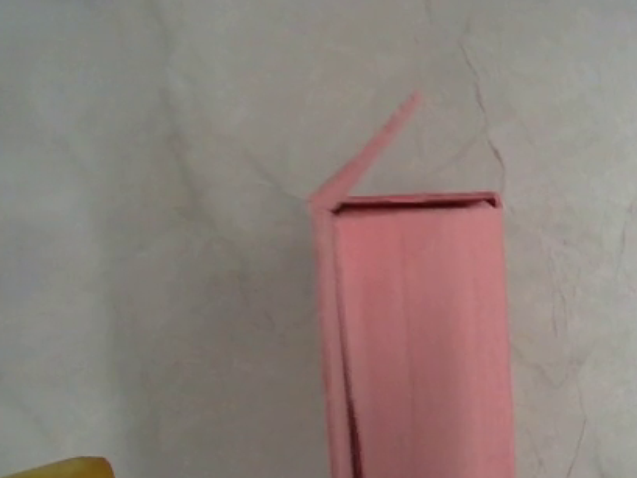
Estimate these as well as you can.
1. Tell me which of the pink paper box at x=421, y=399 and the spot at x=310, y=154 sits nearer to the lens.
The pink paper box at x=421, y=399, I think.
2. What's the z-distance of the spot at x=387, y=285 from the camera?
138 mm or so.
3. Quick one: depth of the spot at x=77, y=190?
Roughly 261 mm from the viewpoint.
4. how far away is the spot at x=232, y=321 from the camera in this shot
Around 253 mm.
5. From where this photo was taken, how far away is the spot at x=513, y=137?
About 237 mm.
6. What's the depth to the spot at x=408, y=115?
It's roughly 243 mm from the lens.
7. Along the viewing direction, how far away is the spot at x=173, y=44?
About 255 mm from the camera.
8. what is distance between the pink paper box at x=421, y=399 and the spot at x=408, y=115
137 mm or so.
